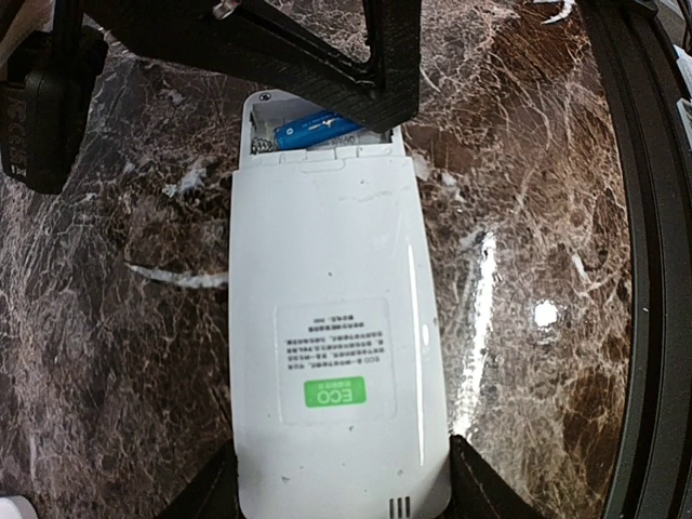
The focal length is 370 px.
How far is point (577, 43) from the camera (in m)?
0.148
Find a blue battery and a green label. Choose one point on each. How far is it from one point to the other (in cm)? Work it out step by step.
Blue battery: at (310, 130), depth ~ 11.0 cm
Green label: at (337, 391), depth ~ 8.6 cm
Difference in the image plane ~ 7.2 cm
Depth difference = 11.0 - 8.6 = 2.4 cm
Straight-line distance = sqrt(difference in the image plane**2 + depth difference**2) = sqrt(7.2**2 + 2.4**2) = 7.6 cm
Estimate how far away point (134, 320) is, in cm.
11.0
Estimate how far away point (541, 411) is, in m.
0.098
